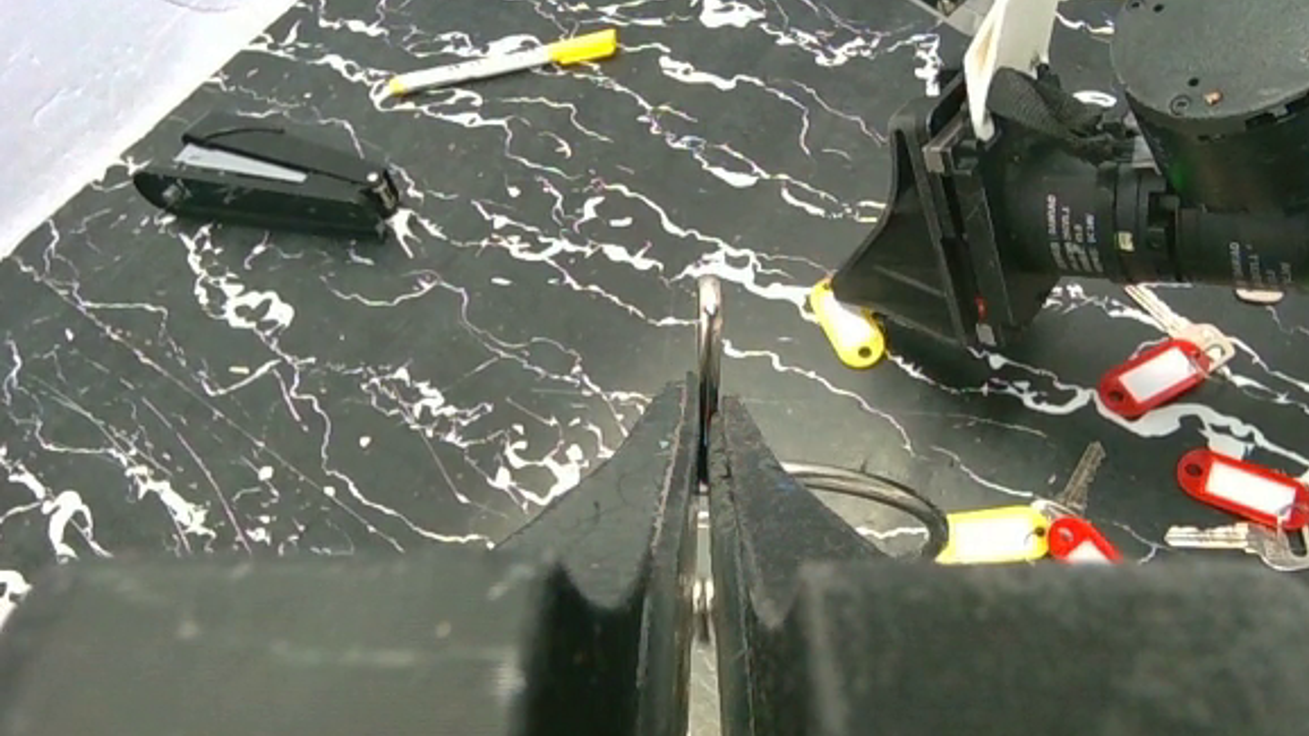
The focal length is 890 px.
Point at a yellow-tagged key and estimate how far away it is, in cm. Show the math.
Pixel: (1008, 535)
Edges: (950, 538), (1047, 531)
Apparent span = sqrt((1047 - 950)^2 + (538 - 531)^2) = 97 px
True span ≈ 3.8 cm
Distance = focal length * true span / apparent span = 890 * 3.8 / 97 = 34.9 cm
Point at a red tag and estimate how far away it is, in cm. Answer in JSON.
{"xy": [1255, 492], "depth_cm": 34.3}
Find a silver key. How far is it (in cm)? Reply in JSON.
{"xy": [1251, 537], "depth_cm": 33.8}
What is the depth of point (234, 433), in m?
0.429
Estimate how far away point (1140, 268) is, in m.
0.290
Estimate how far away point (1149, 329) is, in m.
0.392
